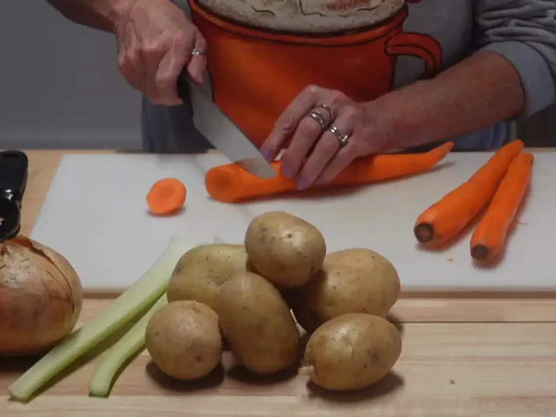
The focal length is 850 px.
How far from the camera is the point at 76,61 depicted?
211 cm

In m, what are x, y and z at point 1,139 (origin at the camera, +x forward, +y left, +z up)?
(2.21, 0.72, 0.18)

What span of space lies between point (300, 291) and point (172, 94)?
0.54 metres

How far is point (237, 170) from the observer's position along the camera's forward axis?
1.10 metres

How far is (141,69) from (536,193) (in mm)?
586

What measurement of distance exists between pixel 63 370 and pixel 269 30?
2.24ft

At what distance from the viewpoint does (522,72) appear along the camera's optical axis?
1.28 meters

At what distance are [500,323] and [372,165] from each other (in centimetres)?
38

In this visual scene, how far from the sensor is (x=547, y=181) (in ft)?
3.76

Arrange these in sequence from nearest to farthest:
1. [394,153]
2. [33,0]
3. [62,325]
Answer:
[62,325] < [394,153] < [33,0]

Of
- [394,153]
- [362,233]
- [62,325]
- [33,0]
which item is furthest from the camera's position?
[33,0]

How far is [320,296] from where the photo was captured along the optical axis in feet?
2.40

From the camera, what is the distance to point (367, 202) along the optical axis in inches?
43.3

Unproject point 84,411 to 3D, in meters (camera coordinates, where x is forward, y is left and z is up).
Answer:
(0.69, 0.16, -0.17)

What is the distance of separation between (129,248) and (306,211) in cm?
23

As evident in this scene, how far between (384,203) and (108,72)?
122 cm

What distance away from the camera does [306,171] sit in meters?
1.11

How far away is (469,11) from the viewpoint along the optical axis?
1.30 meters

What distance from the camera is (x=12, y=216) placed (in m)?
1.00

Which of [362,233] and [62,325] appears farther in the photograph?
[362,233]

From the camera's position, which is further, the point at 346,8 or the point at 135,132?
the point at 135,132

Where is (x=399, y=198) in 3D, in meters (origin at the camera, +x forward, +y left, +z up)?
(1.11, -0.16, 0.01)

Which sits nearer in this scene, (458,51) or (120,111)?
(458,51)
